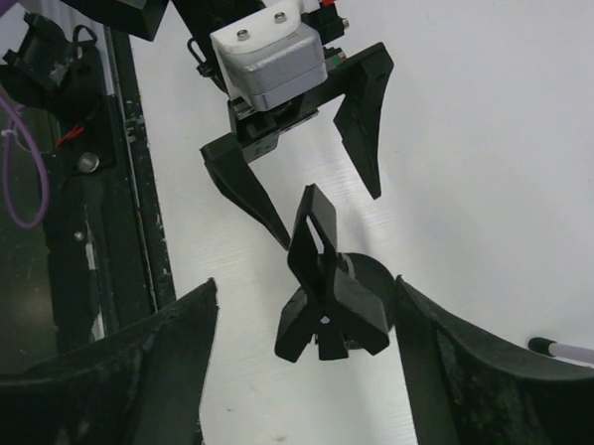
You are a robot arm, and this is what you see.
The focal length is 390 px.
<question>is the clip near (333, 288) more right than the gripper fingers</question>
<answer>Yes</answer>
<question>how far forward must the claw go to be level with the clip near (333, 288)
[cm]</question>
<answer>0.5</answer>
